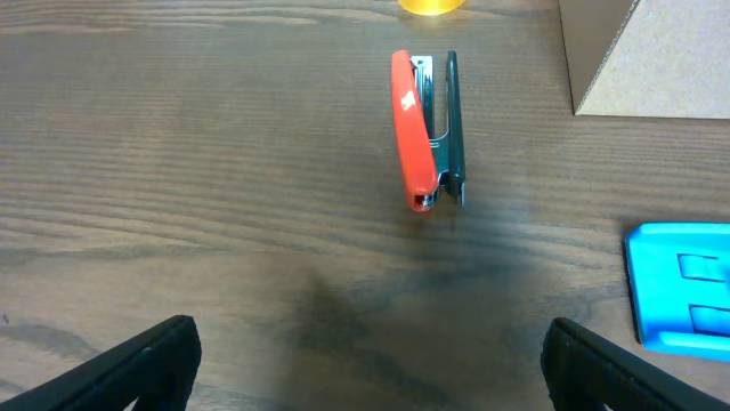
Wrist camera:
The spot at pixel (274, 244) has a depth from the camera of 0.197 meters.
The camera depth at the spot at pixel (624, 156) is 0.197 meters.
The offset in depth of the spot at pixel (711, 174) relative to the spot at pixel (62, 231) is -0.030 meters.
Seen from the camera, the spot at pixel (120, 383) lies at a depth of 0.070 meters.
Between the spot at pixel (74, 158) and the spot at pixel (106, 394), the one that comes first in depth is the spot at pixel (106, 394).
